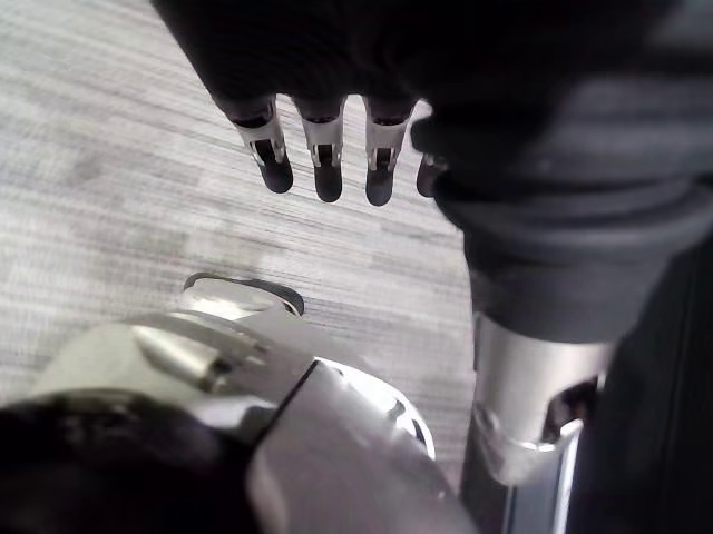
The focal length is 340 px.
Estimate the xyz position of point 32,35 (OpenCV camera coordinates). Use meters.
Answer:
(-0.492, -0.355, 0.483)

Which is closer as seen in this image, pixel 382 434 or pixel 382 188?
pixel 382 434

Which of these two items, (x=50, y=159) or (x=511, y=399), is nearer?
(x=511, y=399)

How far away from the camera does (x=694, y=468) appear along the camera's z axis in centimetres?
51.2

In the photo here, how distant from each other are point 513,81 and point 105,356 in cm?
17.2

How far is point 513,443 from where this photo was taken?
9.0 cm

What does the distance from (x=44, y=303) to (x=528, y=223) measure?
656 mm

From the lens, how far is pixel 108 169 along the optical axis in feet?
1.67

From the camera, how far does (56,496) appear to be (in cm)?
8.7

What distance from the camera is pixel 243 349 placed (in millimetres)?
166

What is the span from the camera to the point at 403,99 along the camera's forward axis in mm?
97

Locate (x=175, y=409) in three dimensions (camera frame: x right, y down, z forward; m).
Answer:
(-0.064, 0.045, 0.113)

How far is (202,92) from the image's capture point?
54.4 centimetres

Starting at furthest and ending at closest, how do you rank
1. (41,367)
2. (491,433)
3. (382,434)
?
1. (41,367)
2. (382,434)
3. (491,433)

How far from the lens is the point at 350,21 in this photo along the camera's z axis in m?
0.06

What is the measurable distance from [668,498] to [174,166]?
93.6 cm

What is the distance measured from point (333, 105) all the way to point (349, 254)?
499mm

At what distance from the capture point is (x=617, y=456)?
1.812 feet

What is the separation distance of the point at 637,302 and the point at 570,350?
0.051 feet

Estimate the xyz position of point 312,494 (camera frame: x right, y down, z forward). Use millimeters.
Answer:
(-16, 64, 99)

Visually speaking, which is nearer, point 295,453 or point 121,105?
point 295,453

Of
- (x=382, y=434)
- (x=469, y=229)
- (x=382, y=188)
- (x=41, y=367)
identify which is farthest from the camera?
(x=41, y=367)

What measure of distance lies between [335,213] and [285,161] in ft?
1.46
